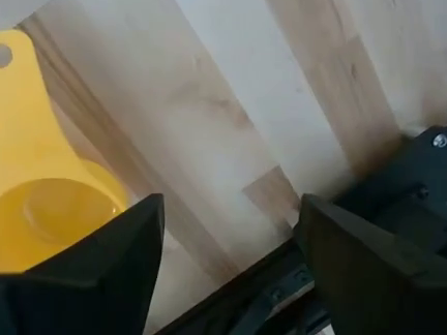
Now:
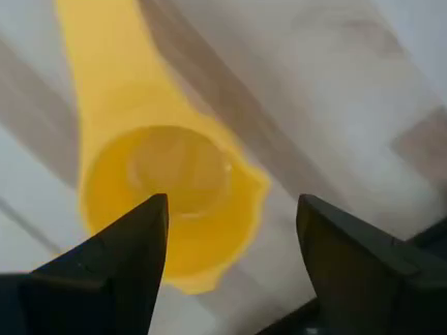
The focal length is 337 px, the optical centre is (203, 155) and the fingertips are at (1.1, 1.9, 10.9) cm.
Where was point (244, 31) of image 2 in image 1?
[136, 100]
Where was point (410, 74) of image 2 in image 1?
[256, 141]
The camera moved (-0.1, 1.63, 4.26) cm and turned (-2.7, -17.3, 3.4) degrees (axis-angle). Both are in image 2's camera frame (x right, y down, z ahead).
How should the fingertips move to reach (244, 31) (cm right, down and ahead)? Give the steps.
Same point in image 1: (136, 100)
Lens distortion: small
Corrected for the turn = (136, 100) rotated by (2.7, 17.3, -3.4) degrees = (235, 85)
Disparity in y = 85 − 31 = 54 px
Pixels from centre = 85 − 155 = -70 px
Depth = (focal length × move down − pixels from centre × move ahead) ÷ disparity = (337 × 1.63 − (-70) × 4.26) ÷ 54 = (549.31 − (-298.2)) ÷ 54 = 847.51 ÷ 54 = 15.7 cm
Right of the camera = (x − centre x) × depth ÷ focal length = (244 − 203) × 15.7 ÷ 337 = 1.9 cm
Down from the camera = (y − centre y) × depth ÷ focal length = (31 − 155) × 15.7 ÷ 337 = -5.8 cm
Offset = (right, down, depth) − fingertips = (1.9, -5.8, 15.7) − (1.1, 1.9, 10.9) = (0.8, -7.7, 4.8) cm
Between the fingers? no
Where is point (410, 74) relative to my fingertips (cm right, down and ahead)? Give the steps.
Same point in image 1: (256, 141)
Lens distortion: small
Corrected for the turn = (256, 141) rotated by (2.7, 17.3, -3.4) degrees = (368, 116)
Disparity in x = 368 − 410 = -42 px
Pixels from centre = 368 − 203 = 165 px
Depth = (focal length × move right − pixels from centre × move ahead) ÷ disparity = (337 × (-0.1) − 165 × 4.26) ÷ (-42) = (-33.7 − 702.9) ÷ (-42) = -736.6 ÷ (-42) = 17.5 cm
Right of the camera ≈ 10.9 cm
Down from the camera ≈ -4.2 cm
Offset = (right, down, depth) − fingertips = (10.9, -4.2, 17.5) − (1.1, 1.9, 10.9) = (9.8, -6.1, 6.6) cm
Between the fingers? no
